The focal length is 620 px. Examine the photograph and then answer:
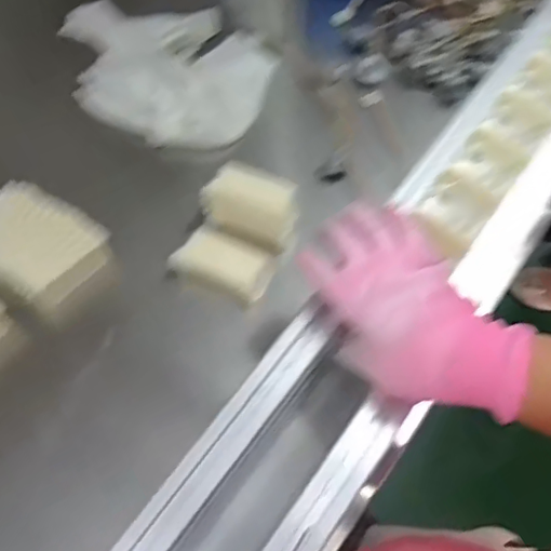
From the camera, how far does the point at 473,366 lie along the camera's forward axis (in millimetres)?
365

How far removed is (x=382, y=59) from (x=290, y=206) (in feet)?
0.79

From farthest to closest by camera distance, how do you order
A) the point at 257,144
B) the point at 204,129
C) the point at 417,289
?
the point at 257,144
the point at 204,129
the point at 417,289

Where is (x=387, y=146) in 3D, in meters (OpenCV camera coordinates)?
(0.122, -0.141, 0.672)

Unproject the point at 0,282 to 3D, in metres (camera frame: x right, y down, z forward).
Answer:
(-0.249, 0.006, 0.564)

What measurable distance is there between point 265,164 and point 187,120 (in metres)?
0.17

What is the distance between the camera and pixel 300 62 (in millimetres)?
731

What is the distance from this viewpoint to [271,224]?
0.59 m

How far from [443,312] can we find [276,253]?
0.815 ft

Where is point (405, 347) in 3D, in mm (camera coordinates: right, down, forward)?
(81, 45, 387)

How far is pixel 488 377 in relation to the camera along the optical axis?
361mm

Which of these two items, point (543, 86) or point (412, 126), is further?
point (412, 126)

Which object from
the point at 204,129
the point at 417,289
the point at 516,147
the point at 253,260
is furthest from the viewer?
the point at 204,129

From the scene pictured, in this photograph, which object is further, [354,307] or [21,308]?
[21,308]

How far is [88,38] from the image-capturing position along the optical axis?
720 millimetres

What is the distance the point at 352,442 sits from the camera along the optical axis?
1.326 ft

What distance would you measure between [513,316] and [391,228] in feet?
3.85

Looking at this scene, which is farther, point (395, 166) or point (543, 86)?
point (395, 166)

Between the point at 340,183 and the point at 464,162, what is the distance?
184mm

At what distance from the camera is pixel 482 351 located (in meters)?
0.36

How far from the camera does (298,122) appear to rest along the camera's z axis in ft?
2.64

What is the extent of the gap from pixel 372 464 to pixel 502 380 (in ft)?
0.34

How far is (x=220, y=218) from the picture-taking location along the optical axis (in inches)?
23.35
